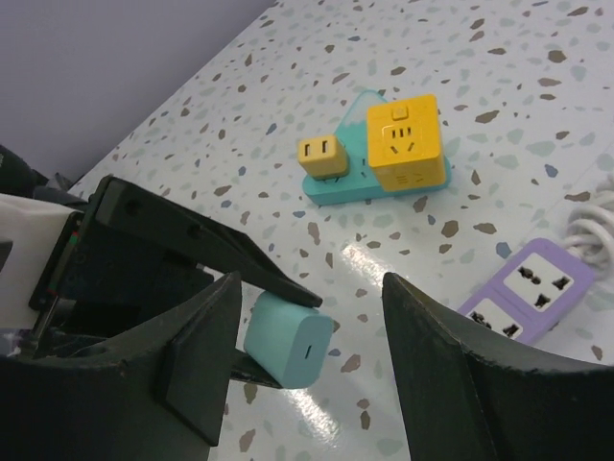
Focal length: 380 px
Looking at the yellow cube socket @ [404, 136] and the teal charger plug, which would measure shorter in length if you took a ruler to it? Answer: teal charger plug
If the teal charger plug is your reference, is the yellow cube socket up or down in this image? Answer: up
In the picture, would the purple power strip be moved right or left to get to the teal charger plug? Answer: left
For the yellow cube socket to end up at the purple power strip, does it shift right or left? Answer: right
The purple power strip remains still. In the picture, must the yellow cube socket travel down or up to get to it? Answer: down
